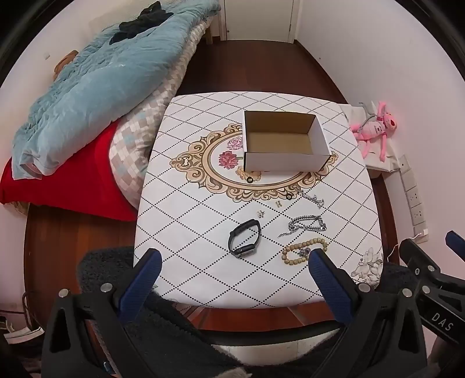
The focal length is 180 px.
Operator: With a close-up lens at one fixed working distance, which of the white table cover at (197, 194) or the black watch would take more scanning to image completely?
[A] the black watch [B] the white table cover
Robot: [B]
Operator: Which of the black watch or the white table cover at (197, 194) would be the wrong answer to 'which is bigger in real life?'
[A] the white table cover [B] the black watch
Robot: [B]
